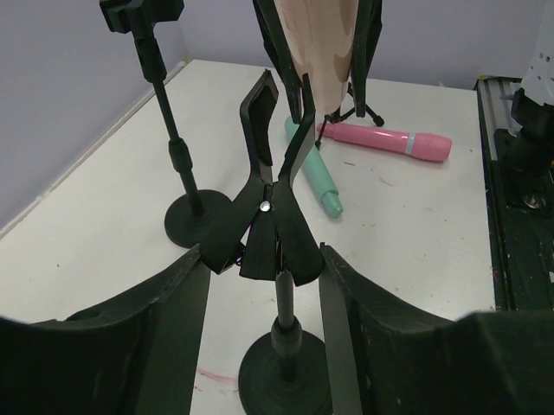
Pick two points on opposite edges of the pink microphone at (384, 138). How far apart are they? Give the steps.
Real size ≈ 21.9 cm
Endpoints: (325, 126), (449, 151)
Size in pixels = √((449 - 325)² + (151 - 126)²) = 126 px
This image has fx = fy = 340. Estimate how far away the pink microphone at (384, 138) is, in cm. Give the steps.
Depth = focal length · real size / size in pixels = 340 · 21.9 / 126 = 59.1 cm
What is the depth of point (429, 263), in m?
0.456
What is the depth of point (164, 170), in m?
0.610
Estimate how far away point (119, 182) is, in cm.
59.4
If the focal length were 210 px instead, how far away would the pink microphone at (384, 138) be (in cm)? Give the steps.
Depth = focal length · real size / size in pixels = 210 · 21.9 / 126 = 36.5 cm
